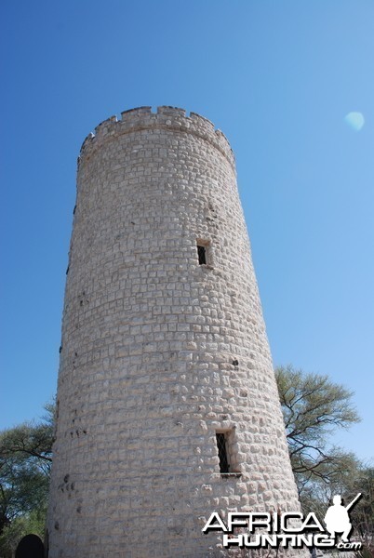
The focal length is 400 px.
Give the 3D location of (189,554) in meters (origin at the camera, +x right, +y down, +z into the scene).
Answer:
(0.04, 4.30, 6.21)

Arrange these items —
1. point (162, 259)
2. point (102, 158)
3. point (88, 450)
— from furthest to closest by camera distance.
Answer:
1. point (102, 158)
2. point (162, 259)
3. point (88, 450)

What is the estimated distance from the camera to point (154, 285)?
337 inches

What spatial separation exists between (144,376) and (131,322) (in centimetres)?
117

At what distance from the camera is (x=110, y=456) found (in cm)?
707

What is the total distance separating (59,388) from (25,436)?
40.4ft

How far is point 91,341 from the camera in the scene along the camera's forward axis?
337 inches

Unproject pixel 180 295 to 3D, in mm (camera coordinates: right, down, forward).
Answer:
(-148, 345, 8445)

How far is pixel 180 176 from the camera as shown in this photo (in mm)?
10141

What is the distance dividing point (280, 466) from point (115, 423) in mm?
3392

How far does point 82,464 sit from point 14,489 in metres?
16.1

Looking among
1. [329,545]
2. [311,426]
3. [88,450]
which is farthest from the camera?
[311,426]

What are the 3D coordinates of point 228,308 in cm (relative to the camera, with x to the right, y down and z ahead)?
(91, 65, 880)

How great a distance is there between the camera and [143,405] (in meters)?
7.33

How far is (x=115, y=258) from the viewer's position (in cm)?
913

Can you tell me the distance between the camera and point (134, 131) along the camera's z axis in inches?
428

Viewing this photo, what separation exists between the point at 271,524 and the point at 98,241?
693 centimetres

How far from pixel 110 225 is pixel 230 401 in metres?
4.97

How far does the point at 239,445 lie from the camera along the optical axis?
7328 mm

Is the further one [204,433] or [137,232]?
[137,232]

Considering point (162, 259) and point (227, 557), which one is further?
point (162, 259)

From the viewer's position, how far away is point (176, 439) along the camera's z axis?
7.00m

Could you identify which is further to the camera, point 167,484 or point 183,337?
point 183,337
